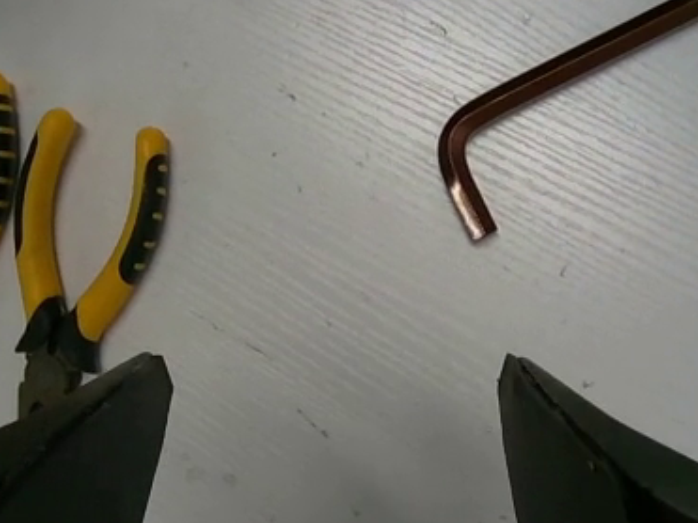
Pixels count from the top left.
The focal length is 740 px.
Prompt: In this picture, how far from the camera is point (347, 286)?
Response: 27.9cm

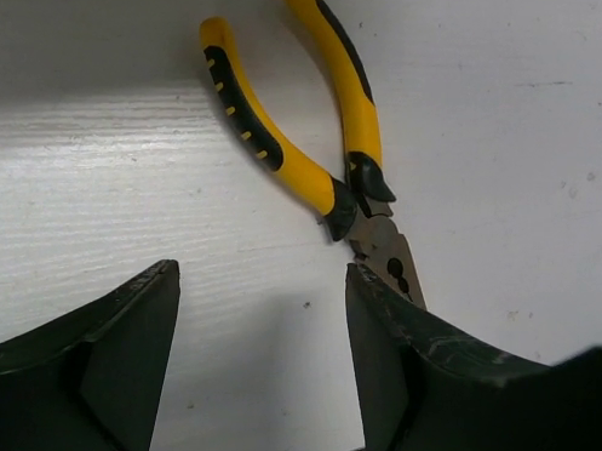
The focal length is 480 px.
Prompt: In this picture, how far from the camera is point (464, 1)?
Response: 22.4cm

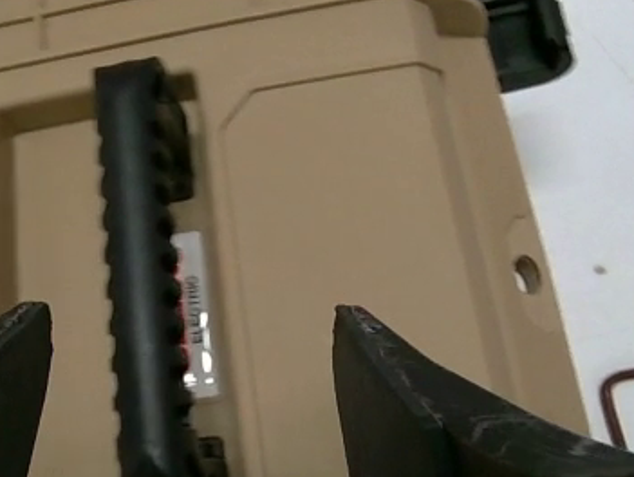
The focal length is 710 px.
Prompt: In this picture, how far from the camera is point (457, 118)?
Response: 26.2cm

